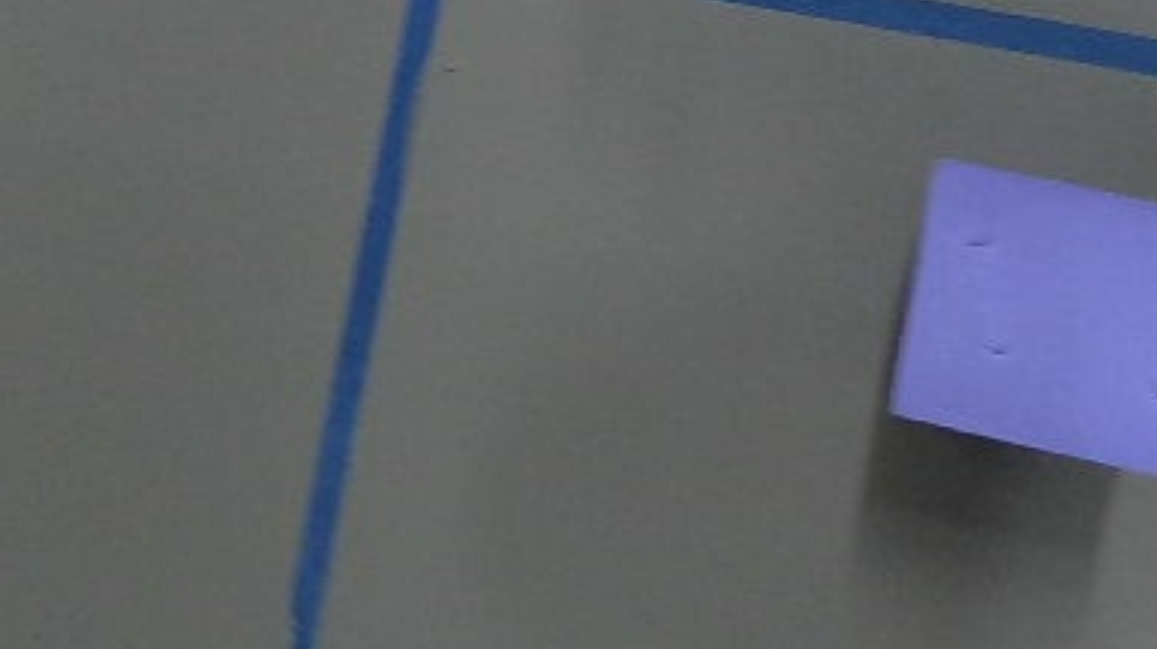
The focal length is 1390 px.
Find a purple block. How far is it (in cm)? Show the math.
Location: (1050, 319)
Opposite edges: (1027, 446), (1079, 187)
Span in the image = √((1079 - 1027)² + (446 - 187)²) = 264 px
Real span ≈ 6.0 cm
Distance = focal length × real span / span in the image = 1390 × 6.0 / 264 = 31.6 cm
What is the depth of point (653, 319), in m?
0.389
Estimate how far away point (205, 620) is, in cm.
40.2
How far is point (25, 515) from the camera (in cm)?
41.4
